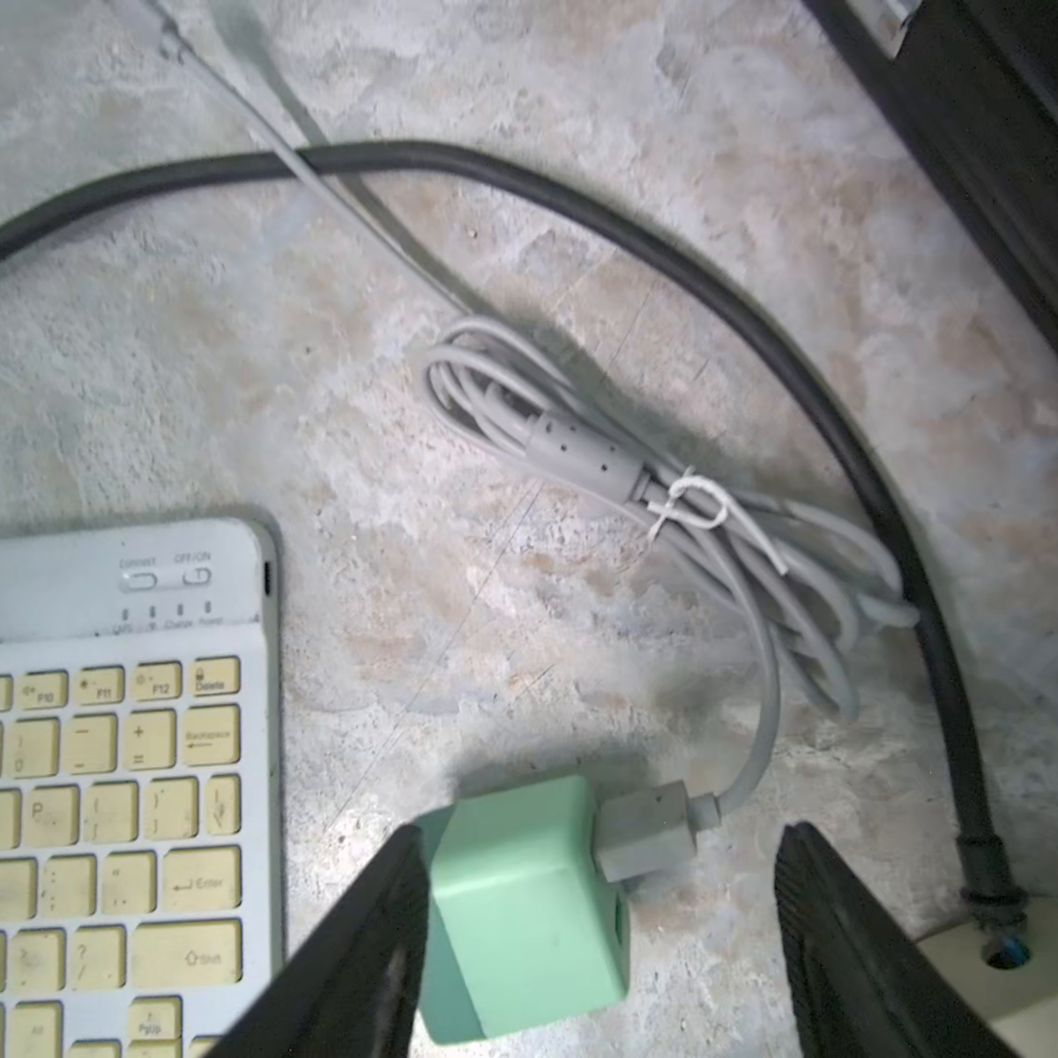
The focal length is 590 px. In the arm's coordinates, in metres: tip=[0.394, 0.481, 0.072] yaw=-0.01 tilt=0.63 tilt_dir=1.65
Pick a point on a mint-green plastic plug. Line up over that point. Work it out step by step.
Mint-green plastic plug: pixel (528, 906)
Where the gripper would land: (605, 790)
Gap right in the image ≈ -0.016 m
Gap up in the image ≈ -0.020 m
Image right, in the arm's axes = (cos(yaw), sin(yaw)) = (cos(-0.01), sin(-0.01)) = (1.000, -0.010)
Image up, in the arm's axes = (-sin(yaw), cos(yaw)) = (0.010, 1.000)
Move = gap right × image right + gap up × image up = -0.016 × (1.000, -0.010) + (-0.020) × (0.010, 1.000) = (-0.016, -0.020) m
Goal = tip + move = (0.394, 0.481) + (-0.016, -0.020) = (0.378, 0.461) m
Length of the move = √((-0.016)² + (-0.020)²) = 0.026 m
Lined up before the move (within 0.02 m)? 0.026 ≥ 0.02, so no
